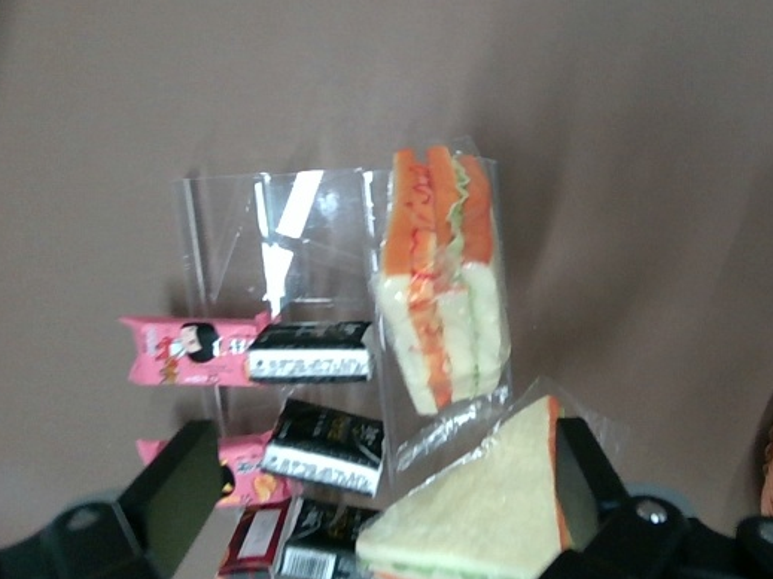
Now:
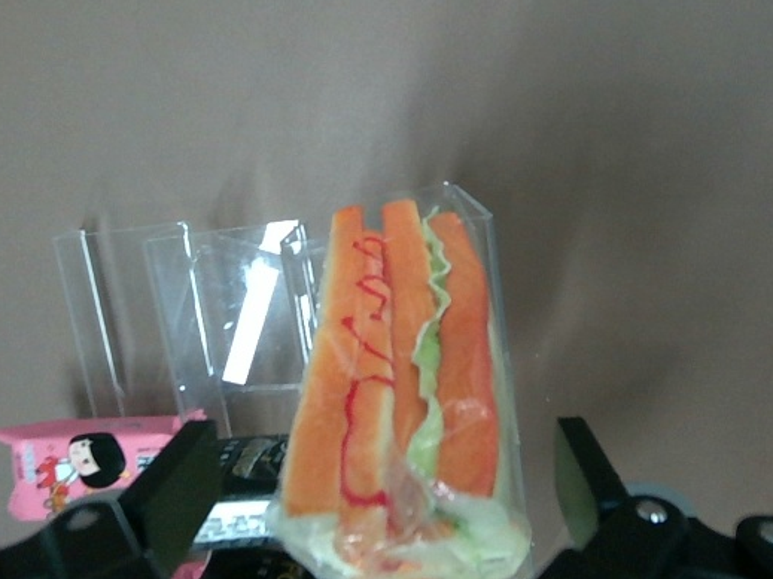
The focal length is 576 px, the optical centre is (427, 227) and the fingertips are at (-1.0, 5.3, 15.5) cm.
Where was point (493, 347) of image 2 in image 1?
[492, 219]
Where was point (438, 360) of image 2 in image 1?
[461, 220]
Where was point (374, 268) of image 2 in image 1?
[422, 180]
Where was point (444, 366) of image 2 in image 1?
[464, 222]
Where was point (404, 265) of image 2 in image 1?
[441, 179]
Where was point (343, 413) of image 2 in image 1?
[410, 239]
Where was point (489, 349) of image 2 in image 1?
[490, 218]
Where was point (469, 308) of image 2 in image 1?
[480, 198]
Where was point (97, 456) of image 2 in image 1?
[200, 338]
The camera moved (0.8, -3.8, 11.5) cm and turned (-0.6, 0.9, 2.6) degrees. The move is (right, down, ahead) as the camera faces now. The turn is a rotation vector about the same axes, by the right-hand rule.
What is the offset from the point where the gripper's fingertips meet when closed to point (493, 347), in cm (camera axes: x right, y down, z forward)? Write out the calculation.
In image 1: (492, 219)
Lens distortion: small
Corrected for the turn = (492, 219) rotated by (0.6, -0.9, -2.6) degrees = (482, 210)
Parallax in y = 210 − 347 = -137 px
Pixels from centre = 210 − 227 = -17 px
Depth = (focal length × move down − pixels from centre × move ahead) / parallax = (576 × (-3.8) − (-17) × 11.5) / (-137) = (-2188.8 − (-195.5)) / (-137) = -1993.3 / (-137) = 14.5 cm
Right of the camera = (x − centre x) × depth / focal length = (493 − 427) × 14.5 / 576 = 1.7 cm
Down from the camera = (y − centre y) × depth / focal length = (347 − 227) × 14.5 / 576 = 3.0 cm
From the fingertips = (right, down, depth) − fingertips = (1.7, 3.0, 14.5) − (-1.0, 5.3, 15.5) = (2.7, -2.3, -1.0) cm
Between the fingers? no
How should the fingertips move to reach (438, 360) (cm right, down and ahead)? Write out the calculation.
In image 1: (461, 220)
Lens distortion: small
Corrected for the turn = (461, 220) rotated by (0.6, -0.9, -2.6) degrees = (451, 213)
Parallax in y = 213 − 360 = -147 px
Pixels from centre = 213 − 227 = -14 px
Depth = (focal length × move down − pixels from centre × move ahead) / parallax = (576 × (-3.8) − (-14) × 11.5) / (-147) = (-2188.8 − (-161)) / (-147) = -2027.8 / (-147) = 13.8 cm
Right of the camera = (x − centre x) × depth / focal length = (438 − 427) × 13.8 / 576 = 0.3 cm
Down from the camera = (y − centre y) × depth / focal length = (360 − 227) × 13.8 / 576 = 3.2 cm
From the fingertips = (right, down, depth) − fingertips = (0.3, 3.2, 13.8) − (-1.0, 5.3, 15.5) = (1.3, -2.1, -1.7) cm
Between the fingers? no
